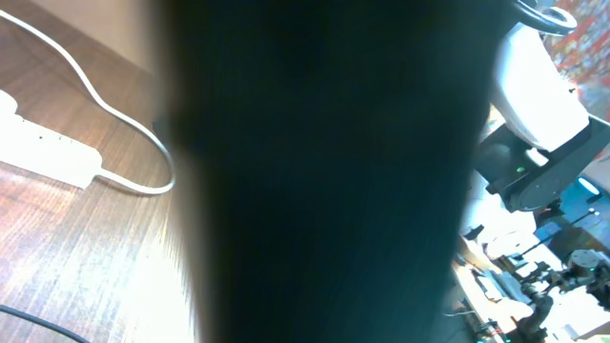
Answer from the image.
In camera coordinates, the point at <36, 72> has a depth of 18.7 inches.
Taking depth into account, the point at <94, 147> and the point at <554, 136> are 23.3 inches apart.
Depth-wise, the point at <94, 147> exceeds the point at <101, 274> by 4.6 inches.
